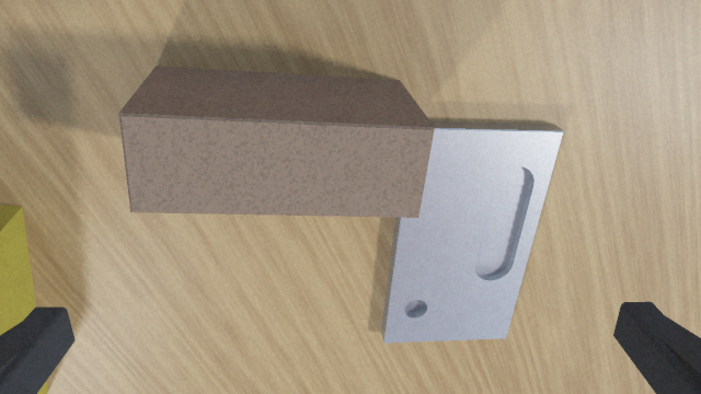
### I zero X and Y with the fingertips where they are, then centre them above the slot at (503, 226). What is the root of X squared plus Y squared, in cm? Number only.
11.4

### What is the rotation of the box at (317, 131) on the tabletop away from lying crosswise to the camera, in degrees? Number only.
5

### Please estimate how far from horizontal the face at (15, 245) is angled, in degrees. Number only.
90

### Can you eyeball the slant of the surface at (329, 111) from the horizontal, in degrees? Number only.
90

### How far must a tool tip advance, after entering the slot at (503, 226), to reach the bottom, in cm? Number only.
0.4

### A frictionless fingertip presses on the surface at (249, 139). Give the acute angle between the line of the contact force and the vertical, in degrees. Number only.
0

